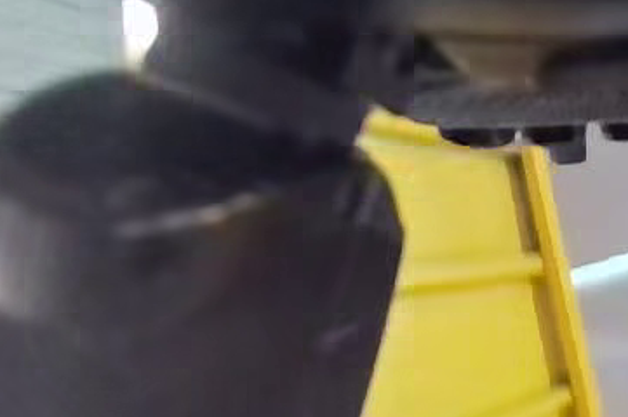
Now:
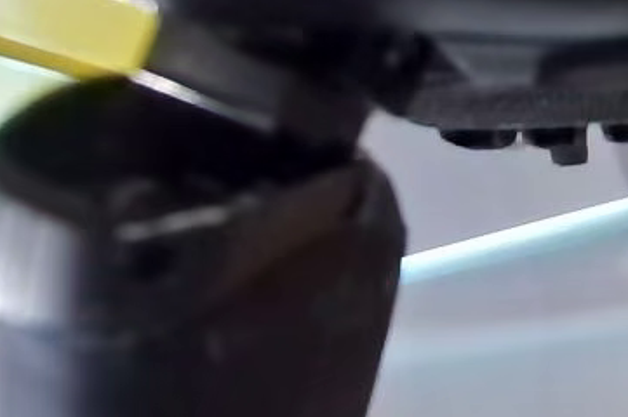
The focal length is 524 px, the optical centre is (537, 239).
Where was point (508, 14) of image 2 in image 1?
moved
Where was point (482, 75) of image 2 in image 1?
on the gripper
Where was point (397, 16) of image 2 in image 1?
on the gripper
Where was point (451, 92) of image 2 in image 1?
on the gripper
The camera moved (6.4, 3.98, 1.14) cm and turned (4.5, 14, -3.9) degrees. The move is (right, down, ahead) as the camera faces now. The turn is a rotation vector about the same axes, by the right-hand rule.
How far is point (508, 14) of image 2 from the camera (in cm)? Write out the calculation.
In image 1: it moved, so can't triangulate
Estimated depth ≈ 5.3 cm
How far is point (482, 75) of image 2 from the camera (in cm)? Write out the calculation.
In image 1: it moves with the camera, so can't triangulate
Estimated depth ≈ 6.0 cm
